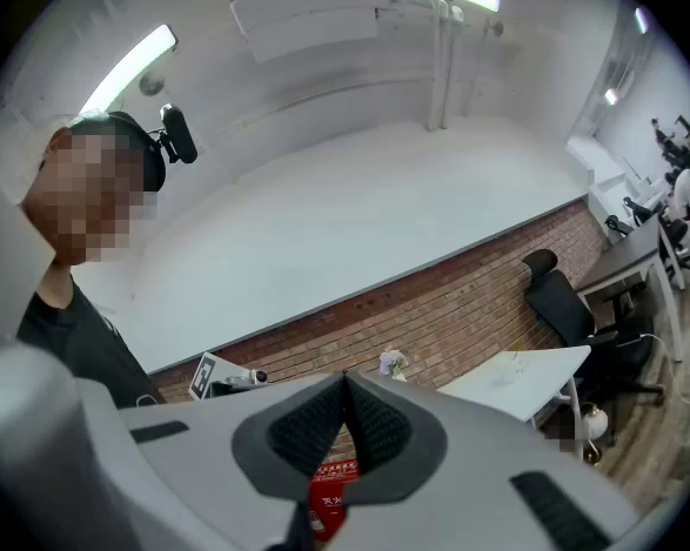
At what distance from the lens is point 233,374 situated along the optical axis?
0.202m

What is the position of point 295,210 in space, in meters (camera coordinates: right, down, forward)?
(-0.385, -0.509, 1.330)

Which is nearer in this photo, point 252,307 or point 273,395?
point 273,395

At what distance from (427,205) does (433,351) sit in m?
0.976

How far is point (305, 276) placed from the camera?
3.570 feet

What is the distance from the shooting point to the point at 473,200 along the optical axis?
1.116 m

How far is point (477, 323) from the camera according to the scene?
932 mm

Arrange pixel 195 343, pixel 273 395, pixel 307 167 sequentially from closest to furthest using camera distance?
pixel 273 395 < pixel 195 343 < pixel 307 167

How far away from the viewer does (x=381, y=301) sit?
109.4cm

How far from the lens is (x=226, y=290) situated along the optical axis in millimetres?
1158

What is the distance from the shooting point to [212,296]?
1.164 m

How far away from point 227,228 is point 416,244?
155.7cm

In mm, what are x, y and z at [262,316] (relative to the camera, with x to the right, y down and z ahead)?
(-515, 254, 1034)

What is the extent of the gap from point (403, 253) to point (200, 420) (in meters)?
1.095

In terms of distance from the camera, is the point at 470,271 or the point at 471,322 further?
the point at 470,271

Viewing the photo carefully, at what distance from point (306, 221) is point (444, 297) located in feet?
3.565

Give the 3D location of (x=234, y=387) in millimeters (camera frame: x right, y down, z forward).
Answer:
(-134, 133, 171)

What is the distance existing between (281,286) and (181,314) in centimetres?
100.5

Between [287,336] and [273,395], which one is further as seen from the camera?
[287,336]

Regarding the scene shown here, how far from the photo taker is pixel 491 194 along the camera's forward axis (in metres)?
1.115

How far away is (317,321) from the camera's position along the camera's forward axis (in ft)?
3.635

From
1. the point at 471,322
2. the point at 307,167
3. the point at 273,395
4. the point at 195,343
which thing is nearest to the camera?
the point at 273,395

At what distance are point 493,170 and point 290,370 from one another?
230.8 centimetres
